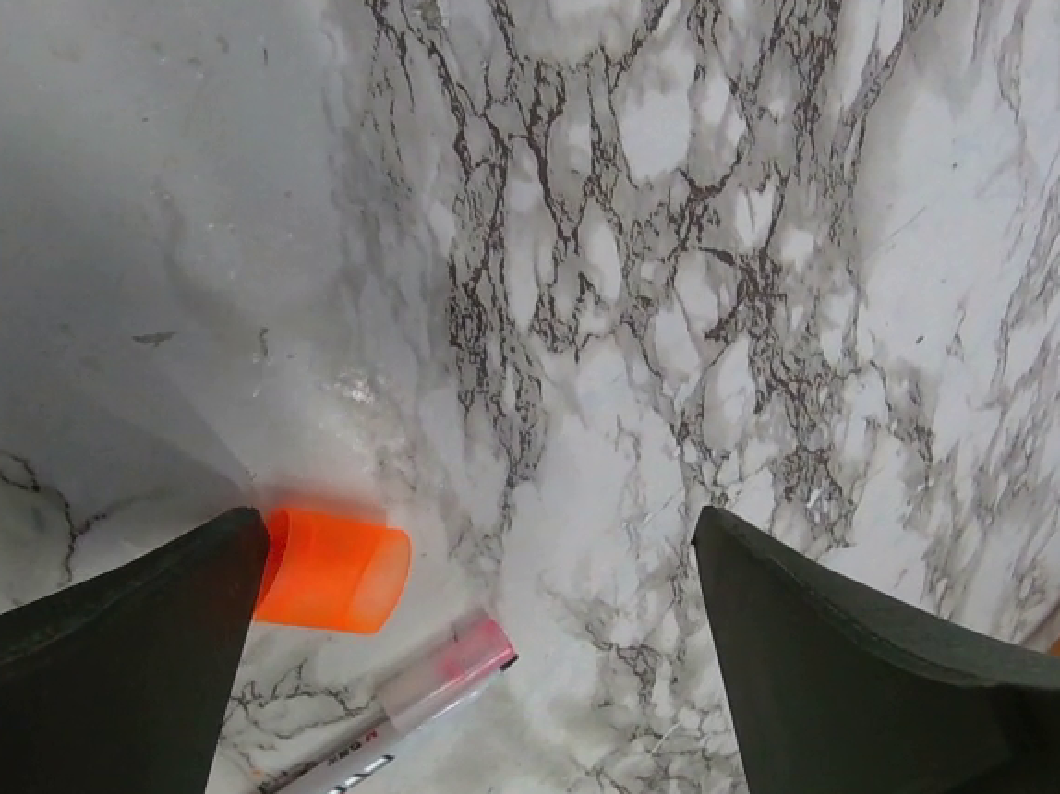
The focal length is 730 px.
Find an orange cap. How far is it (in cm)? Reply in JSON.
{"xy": [338, 571], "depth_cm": 15.7}
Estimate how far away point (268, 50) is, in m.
0.119
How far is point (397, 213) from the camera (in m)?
0.143
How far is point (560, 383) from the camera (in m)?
0.186
